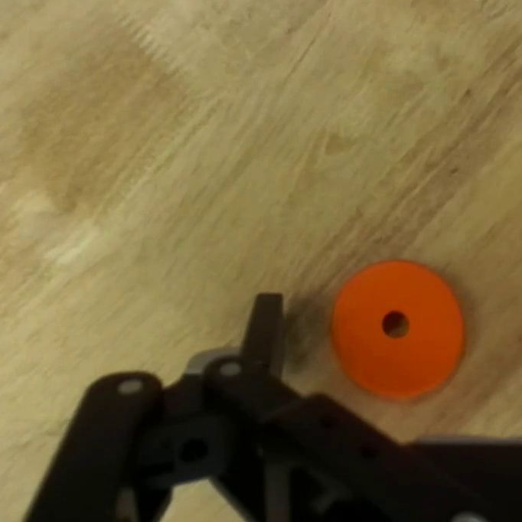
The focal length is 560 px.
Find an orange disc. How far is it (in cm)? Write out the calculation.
Location: (397, 361)
Edge pixels: (388, 260), (406, 398)
Span in pixels = √((406 - 388)² + (398 - 260)²) = 139 px
True span ≈ 3.8 cm
Depth = focal length × true span / span in pixels = 560 × 3.8 / 139 = 15.3 cm
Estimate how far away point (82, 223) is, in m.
0.175
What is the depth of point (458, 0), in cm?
17.3
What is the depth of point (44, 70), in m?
0.183
